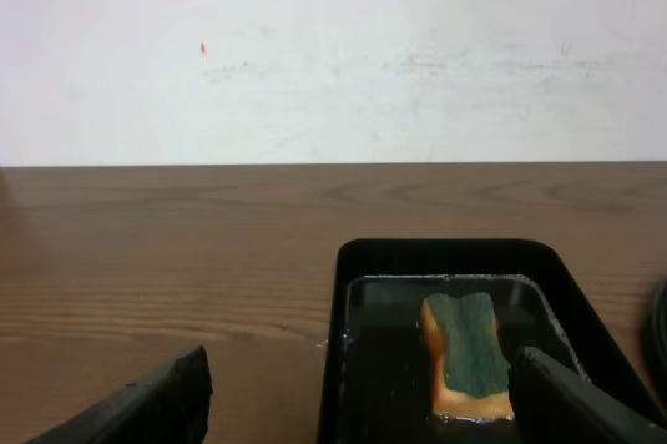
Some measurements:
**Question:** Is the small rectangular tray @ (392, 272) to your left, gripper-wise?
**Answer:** Nope

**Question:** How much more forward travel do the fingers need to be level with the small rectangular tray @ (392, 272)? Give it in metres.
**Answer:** 0.243 metres

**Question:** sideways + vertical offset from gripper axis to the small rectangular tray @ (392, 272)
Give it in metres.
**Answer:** Right 0.028 metres and down 0.129 metres

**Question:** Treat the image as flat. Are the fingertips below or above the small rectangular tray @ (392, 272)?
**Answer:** Below

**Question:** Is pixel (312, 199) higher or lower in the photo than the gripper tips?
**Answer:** Higher

